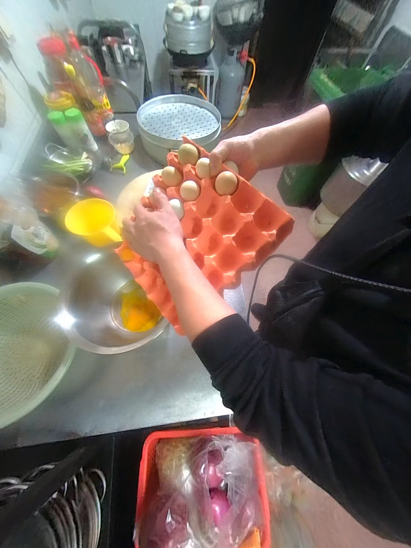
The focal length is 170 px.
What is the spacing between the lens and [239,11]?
1.60m

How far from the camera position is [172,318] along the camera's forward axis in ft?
1.17

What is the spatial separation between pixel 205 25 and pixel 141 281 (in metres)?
2.27

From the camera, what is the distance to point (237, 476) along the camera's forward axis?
38.2 cm

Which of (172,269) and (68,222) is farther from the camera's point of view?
(68,222)

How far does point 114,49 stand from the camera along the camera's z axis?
4.015ft

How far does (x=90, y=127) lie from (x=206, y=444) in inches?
50.27

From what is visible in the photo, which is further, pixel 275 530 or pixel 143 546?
pixel 275 530

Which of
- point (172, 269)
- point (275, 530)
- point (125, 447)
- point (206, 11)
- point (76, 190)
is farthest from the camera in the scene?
point (206, 11)

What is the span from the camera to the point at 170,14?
4.548 ft

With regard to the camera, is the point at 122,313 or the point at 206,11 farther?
the point at 206,11

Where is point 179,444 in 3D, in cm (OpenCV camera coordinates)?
(-7.2, 46.9, 47.9)

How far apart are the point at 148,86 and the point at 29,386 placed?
2605mm

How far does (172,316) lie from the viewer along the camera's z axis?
1.174 ft

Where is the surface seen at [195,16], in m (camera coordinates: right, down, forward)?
(-0.082, -2.072, 1.405)

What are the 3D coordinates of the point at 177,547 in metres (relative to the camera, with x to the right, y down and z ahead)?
(-0.054, 0.526, 0.335)

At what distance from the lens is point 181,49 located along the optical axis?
57.94 inches

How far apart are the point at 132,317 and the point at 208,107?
115.4 cm

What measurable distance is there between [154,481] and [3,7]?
2.08 meters

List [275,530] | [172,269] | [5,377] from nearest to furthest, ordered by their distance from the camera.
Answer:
1. [172,269]
2. [5,377]
3. [275,530]

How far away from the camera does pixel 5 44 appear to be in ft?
2.15

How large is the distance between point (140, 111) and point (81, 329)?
3.246ft

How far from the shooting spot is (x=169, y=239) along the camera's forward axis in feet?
0.95
